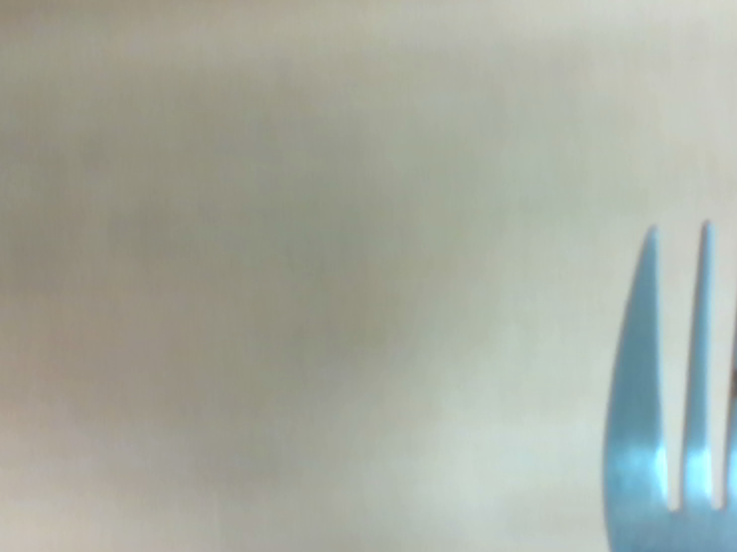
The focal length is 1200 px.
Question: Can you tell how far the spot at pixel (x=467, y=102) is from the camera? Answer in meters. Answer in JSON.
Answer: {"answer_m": 0.249}

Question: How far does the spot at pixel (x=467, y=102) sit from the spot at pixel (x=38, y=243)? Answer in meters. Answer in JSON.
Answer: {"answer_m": 0.092}

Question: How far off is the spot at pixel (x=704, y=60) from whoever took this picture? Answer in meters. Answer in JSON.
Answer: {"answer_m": 0.246}

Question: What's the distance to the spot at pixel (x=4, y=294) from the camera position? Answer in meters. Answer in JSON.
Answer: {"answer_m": 0.254}

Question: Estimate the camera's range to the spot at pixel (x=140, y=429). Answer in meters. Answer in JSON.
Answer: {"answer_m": 0.251}

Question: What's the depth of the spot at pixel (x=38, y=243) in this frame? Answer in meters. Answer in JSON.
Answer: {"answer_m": 0.254}

